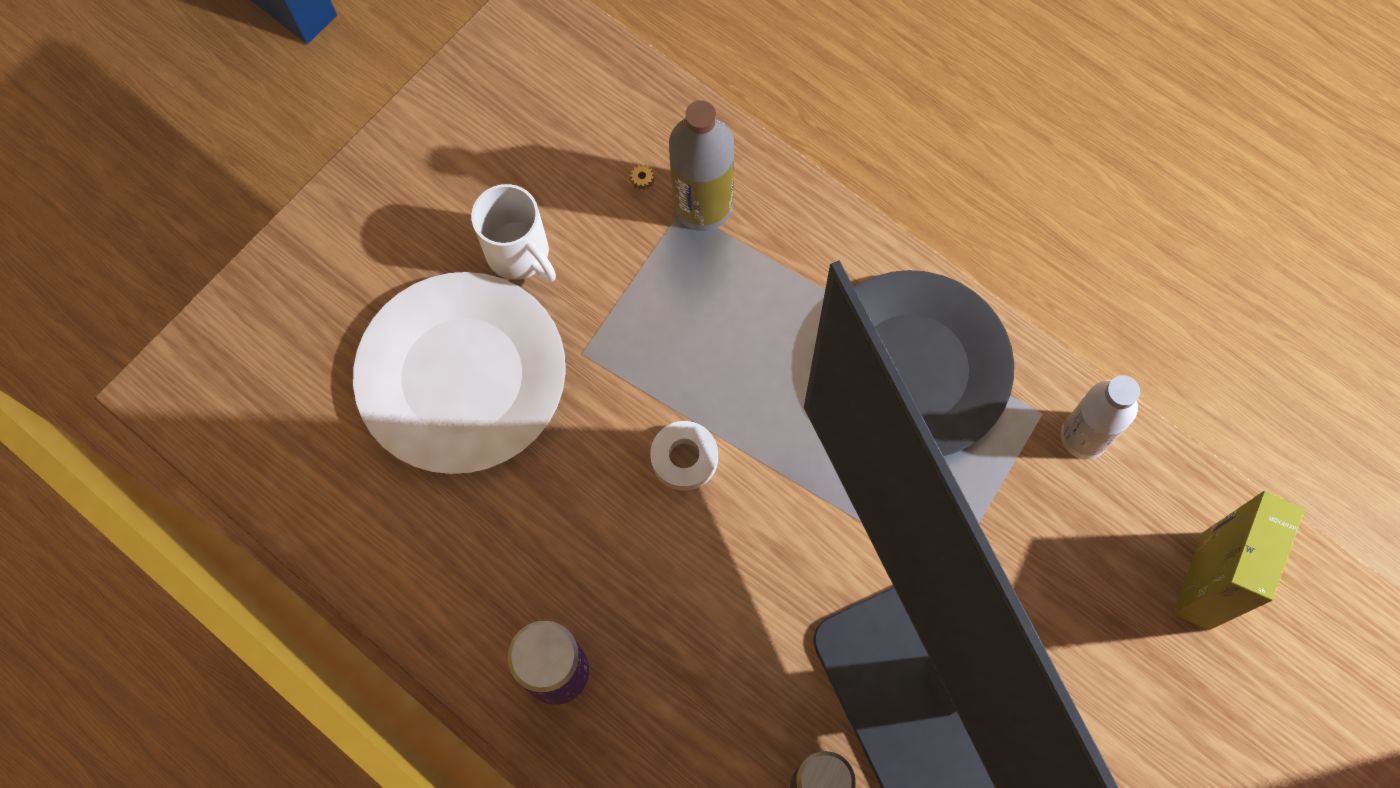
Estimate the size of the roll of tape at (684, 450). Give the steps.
True size ≈ 7.3 cm
Edges: (684, 421), (684, 490)
Size in the image = 490 - 421 = 69 px
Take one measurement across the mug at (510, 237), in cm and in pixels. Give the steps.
True size ≈ 10.1 cm
Edges: (496, 186), (522, 278)
Size in the image = √((522 - 496)² + (278 - 186)²) = 96 px
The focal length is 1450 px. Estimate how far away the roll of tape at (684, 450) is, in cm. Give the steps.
Distance = focal length · true size / size in the image = 1450 · 7.3 / 69 = 153.4 cm
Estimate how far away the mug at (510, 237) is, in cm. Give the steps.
Distance = focal length · true size / size in the image = 1450 · 10.1 / 96 = 152.6 cm
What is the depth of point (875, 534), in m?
1.348
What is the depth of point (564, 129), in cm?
164.9
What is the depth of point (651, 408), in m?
1.546
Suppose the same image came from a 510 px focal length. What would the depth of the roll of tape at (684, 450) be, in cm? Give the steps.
Distance = focal length · true size / size in the image = 510 · 7.3 / 69 = 54.0 cm
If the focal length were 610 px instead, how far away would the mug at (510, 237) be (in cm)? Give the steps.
Distance = focal length · true size / size in the image = 610 · 10.1 / 96 = 64.2 cm
